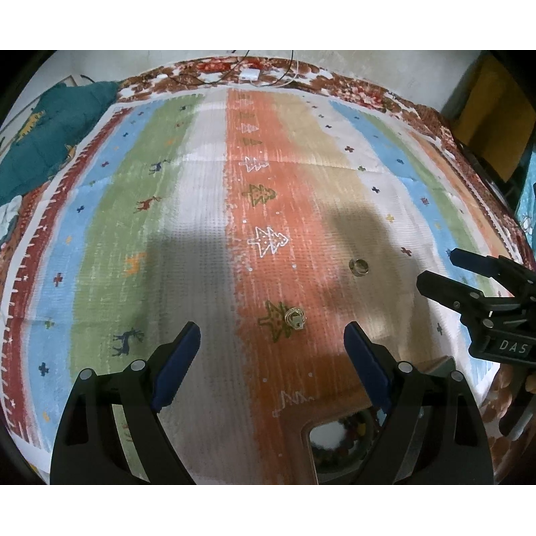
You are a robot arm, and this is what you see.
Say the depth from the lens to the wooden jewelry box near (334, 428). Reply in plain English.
13.8 cm.

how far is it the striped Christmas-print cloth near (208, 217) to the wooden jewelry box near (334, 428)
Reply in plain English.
approx 24.9 cm

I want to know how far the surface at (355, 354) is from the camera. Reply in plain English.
The camera is 9.4 cm from the surface at (355, 354).

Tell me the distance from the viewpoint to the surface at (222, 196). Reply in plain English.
I'd estimate 23.2 cm.

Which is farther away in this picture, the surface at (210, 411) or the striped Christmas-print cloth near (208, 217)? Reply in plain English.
The striped Christmas-print cloth near (208, 217).

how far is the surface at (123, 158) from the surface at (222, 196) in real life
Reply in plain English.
Approximately 22.9 cm.

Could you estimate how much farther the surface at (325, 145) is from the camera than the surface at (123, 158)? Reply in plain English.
Just about 7.8 cm.

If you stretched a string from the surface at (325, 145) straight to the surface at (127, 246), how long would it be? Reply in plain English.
It's about 36.2 cm.

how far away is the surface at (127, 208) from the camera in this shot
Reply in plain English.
About 20.6 cm.

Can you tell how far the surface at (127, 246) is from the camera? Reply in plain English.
Estimated at 18.5 cm.

